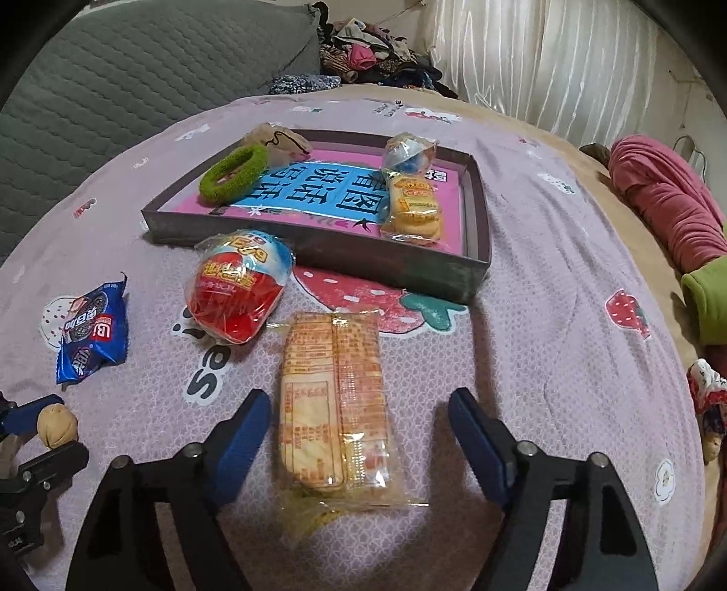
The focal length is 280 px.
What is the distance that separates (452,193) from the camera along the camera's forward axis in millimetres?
263

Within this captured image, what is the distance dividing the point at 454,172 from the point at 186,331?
1.085 ft

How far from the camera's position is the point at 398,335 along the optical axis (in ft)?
0.51

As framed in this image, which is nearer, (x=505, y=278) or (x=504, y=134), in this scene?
(x=505, y=278)

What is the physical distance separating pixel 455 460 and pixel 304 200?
0.783 feet

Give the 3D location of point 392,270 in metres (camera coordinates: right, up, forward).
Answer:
(0.020, 0.030, 0.174)

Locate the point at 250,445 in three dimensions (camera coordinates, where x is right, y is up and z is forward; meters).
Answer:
(-0.040, -0.046, 0.087)

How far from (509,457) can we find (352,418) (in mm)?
53

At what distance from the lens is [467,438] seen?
0.09m

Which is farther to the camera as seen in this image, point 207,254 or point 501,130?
point 501,130

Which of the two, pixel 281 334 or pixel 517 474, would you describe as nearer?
pixel 517 474

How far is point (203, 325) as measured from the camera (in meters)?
0.13

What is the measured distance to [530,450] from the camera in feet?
0.22

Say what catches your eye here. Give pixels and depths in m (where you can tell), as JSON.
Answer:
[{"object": "dark tray", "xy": [317, 245], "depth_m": 0.176}, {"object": "small cracker pack", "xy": [416, 213], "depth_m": 0.185}, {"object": "red egg-shaped snack", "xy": [240, 286], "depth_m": 0.125}, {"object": "green hair tie", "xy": [234, 172]}, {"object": "grey quilted headboard", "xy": [113, 68]}, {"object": "white curtain", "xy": [545, 59]}]

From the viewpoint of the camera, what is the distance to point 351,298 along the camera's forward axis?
0.566 ft

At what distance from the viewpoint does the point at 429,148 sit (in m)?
0.25

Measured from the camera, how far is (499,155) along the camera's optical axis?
14.37 inches

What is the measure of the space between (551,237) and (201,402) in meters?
0.33
